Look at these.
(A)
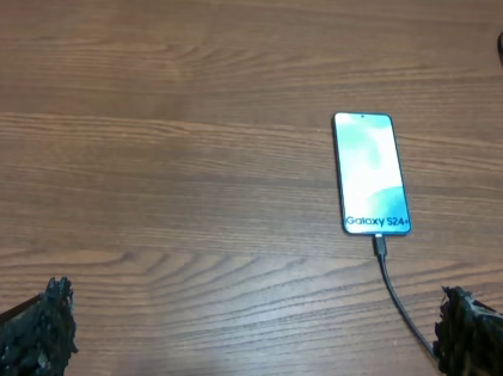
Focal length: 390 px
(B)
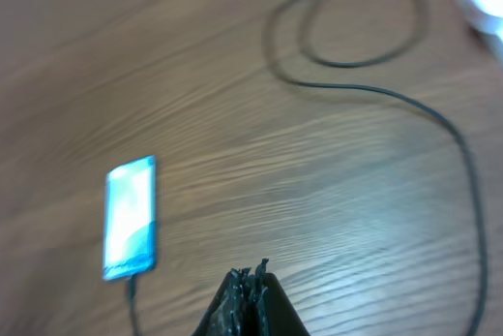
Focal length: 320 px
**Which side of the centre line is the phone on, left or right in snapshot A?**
right

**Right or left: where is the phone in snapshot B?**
left

